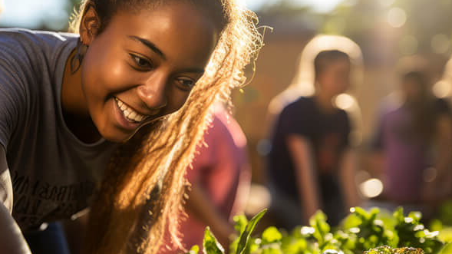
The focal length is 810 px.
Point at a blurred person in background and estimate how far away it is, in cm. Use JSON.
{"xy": [315, 135], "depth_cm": 309.7}
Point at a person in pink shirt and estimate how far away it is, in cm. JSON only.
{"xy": [212, 188], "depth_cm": 251.4}
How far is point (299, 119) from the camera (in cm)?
306.1
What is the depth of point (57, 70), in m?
1.437
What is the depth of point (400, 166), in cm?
376.7
